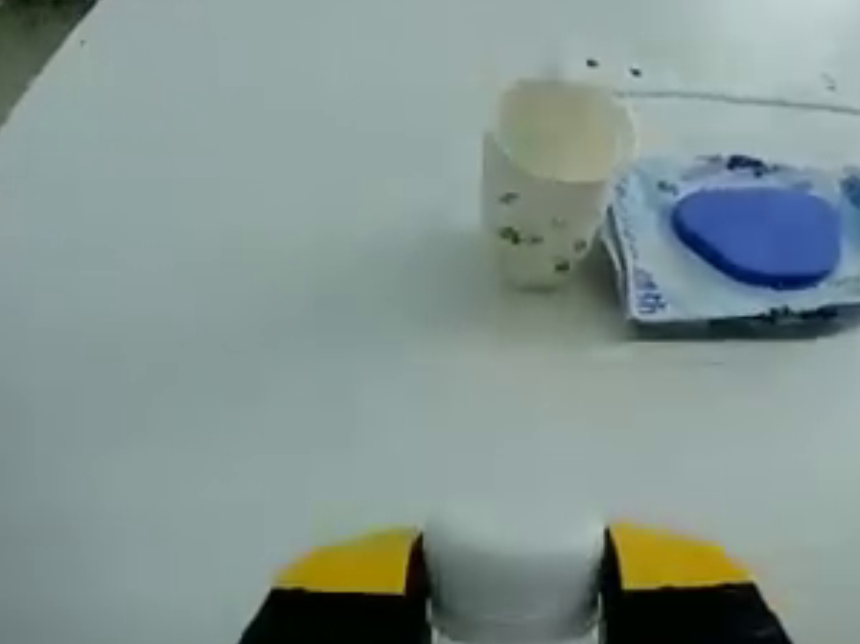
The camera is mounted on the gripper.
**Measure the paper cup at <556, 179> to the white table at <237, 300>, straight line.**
Around 163 millimeters.

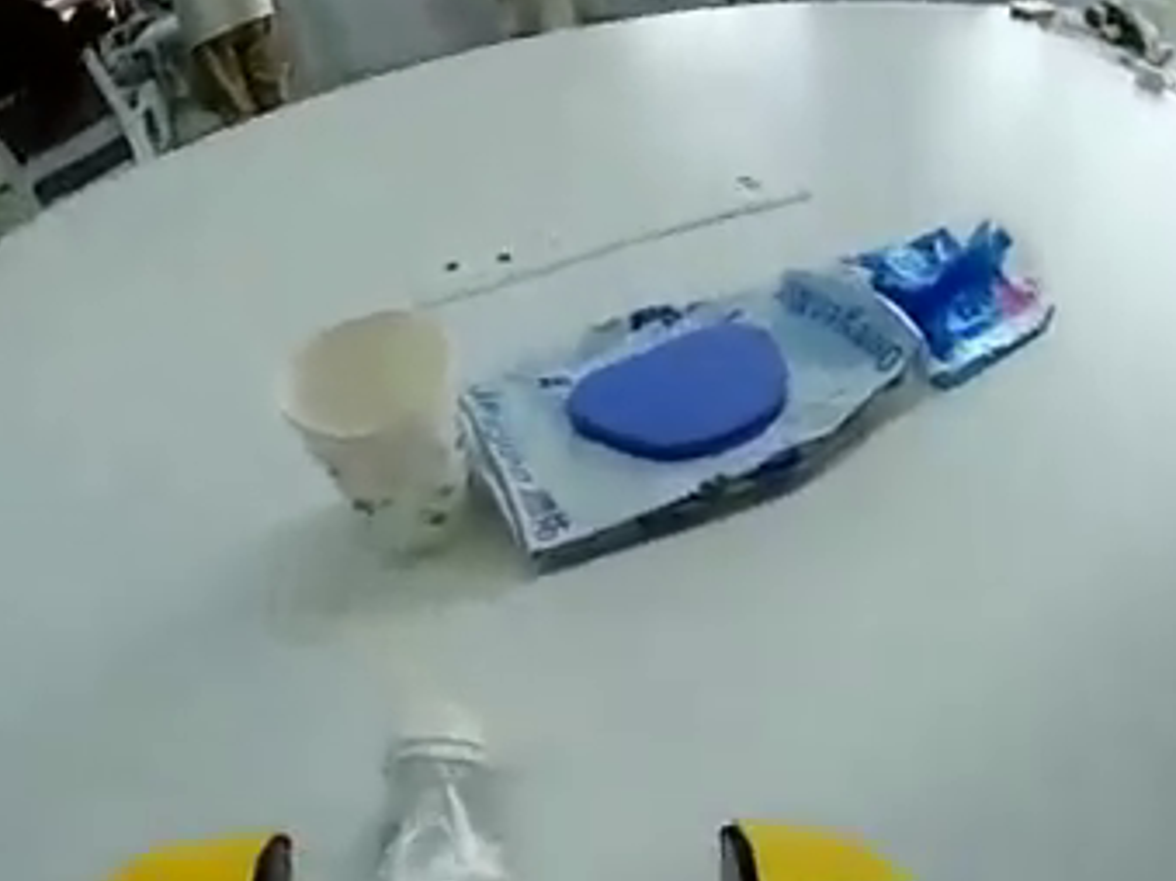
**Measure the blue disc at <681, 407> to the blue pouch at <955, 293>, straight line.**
Around 191 millimeters.

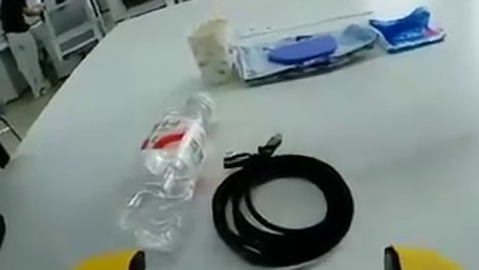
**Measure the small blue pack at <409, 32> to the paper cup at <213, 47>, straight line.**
Around 323 millimeters.

